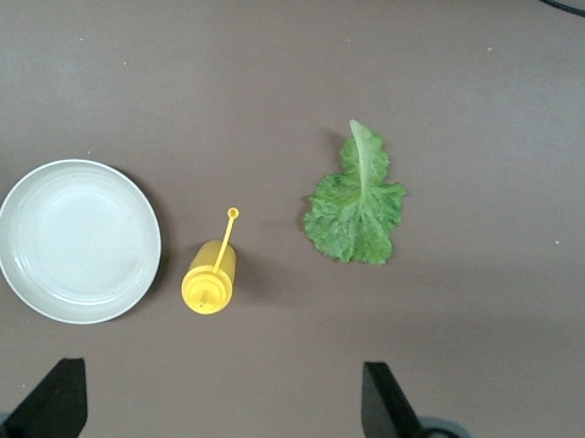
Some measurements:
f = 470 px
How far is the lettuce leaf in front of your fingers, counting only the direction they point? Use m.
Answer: Approx. 0.39 m
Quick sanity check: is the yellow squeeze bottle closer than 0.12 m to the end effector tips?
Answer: No
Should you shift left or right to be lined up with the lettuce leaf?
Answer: Right
